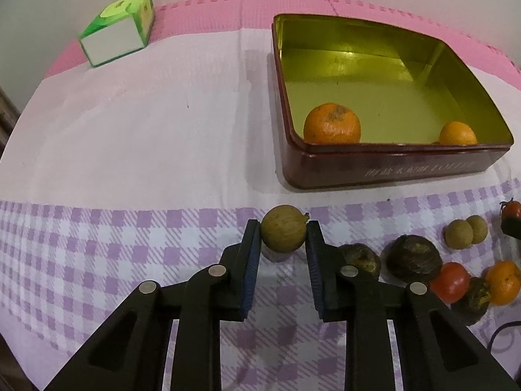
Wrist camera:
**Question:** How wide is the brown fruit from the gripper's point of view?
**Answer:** 23mm

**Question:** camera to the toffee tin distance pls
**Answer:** 150mm

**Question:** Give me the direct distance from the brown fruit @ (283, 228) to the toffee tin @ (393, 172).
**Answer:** 92mm

